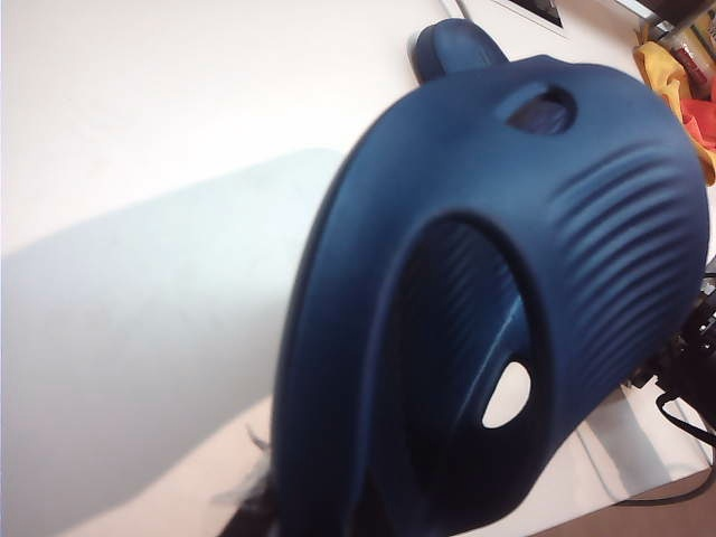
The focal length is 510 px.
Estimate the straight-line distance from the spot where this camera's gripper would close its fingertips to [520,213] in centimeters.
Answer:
6.3

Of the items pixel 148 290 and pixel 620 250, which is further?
pixel 148 290

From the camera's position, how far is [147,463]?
24.8 centimetres

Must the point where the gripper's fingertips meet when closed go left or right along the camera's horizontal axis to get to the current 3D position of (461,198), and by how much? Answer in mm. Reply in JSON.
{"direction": "right", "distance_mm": 27}

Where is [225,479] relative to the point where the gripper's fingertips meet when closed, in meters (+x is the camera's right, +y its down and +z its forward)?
(-0.065, 0.071, 0.170)

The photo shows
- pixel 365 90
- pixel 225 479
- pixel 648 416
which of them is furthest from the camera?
pixel 648 416

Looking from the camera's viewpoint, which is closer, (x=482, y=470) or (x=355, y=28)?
(x=482, y=470)

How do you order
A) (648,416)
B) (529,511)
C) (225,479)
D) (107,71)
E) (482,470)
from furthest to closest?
1. (648,416)
2. (529,511)
3. (107,71)
4. (225,479)
5. (482,470)

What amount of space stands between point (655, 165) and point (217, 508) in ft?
0.81

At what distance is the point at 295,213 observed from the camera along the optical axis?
0.35 metres

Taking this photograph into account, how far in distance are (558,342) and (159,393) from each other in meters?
0.22

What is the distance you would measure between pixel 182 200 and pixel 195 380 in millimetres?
107

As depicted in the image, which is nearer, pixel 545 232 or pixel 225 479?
pixel 545 232

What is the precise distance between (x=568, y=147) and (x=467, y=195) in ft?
0.08

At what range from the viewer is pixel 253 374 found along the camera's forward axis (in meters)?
0.29

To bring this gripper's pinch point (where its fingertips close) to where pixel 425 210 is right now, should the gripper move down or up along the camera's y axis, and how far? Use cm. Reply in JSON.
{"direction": "up", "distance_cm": 4.9}

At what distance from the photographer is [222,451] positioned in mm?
269

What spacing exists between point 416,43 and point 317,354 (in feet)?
1.50

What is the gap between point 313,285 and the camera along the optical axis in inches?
3.54

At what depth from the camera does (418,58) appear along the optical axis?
47.1 centimetres

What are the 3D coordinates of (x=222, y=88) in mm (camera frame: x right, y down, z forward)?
(-99, -123, 346)

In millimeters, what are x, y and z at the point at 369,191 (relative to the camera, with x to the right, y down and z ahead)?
(0, -14, 94)

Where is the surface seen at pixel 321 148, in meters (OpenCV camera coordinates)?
(-0.034, -0.091, 0.378)

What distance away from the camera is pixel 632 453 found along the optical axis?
46.5 centimetres

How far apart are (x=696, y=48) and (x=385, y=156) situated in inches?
36.50

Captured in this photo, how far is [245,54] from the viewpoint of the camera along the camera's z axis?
1.207 ft

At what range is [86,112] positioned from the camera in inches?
11.37
